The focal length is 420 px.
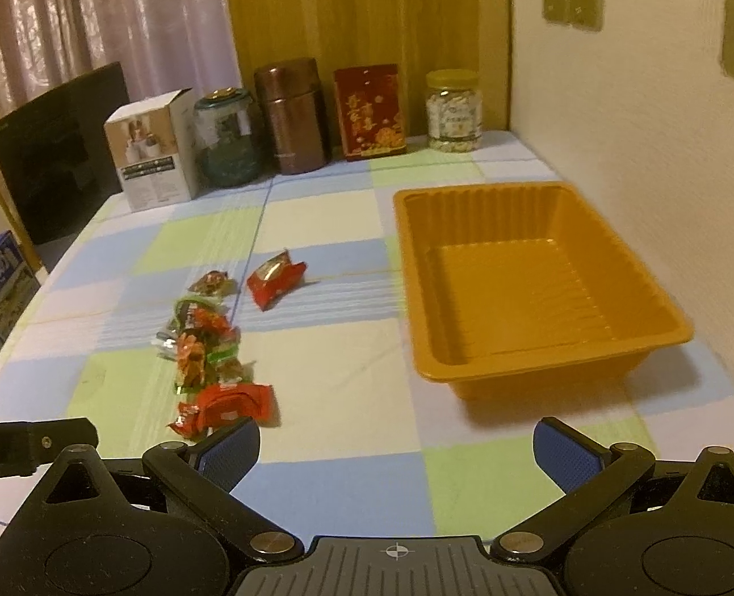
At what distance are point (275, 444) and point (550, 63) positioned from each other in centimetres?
65.3

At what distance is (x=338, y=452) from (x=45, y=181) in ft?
3.366

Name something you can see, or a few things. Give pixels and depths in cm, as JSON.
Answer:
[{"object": "orange tray", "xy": [650, 343], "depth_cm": 25.0}, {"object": "checked tablecloth", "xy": [341, 380], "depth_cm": 35.4}]

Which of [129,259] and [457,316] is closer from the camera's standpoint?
[457,316]

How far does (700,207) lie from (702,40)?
0.545ft

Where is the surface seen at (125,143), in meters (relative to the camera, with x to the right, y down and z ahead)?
(-0.419, -0.269, 0.617)

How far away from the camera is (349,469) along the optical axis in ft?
0.940

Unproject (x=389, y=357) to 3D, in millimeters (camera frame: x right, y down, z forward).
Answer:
(19, 52, 367)

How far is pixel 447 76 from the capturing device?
2.128ft

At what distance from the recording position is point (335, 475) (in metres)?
0.284

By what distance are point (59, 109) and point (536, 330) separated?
1.035 meters

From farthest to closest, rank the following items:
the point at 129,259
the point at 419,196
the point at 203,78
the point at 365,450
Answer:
the point at 203,78 > the point at 129,259 > the point at 419,196 > the point at 365,450

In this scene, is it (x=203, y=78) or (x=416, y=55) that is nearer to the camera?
(x=416, y=55)

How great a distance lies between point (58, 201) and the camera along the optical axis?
2.788ft

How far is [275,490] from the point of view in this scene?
0.916 feet

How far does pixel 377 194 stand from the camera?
2.021 ft

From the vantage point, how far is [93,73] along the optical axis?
0.784m

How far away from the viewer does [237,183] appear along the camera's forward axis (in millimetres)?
707
